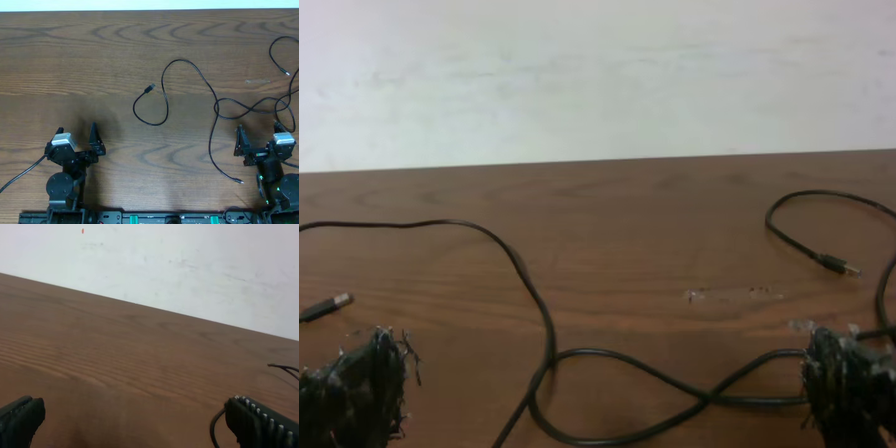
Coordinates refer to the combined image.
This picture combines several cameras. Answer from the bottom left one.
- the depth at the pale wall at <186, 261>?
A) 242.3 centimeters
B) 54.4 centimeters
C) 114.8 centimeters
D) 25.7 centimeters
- B) 54.4 centimeters
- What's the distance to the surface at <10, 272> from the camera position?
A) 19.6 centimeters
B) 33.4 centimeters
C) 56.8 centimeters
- C) 56.8 centimeters
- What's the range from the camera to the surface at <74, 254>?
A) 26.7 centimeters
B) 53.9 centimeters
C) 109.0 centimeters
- B) 53.9 centimeters
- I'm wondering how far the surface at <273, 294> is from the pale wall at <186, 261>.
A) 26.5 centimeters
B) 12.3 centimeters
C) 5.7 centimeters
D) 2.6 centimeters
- A) 26.5 centimeters
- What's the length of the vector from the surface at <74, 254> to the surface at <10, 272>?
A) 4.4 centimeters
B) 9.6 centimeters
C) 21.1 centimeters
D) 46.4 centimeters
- C) 21.1 centimeters
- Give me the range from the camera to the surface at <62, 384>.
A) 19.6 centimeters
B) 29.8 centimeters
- B) 29.8 centimeters
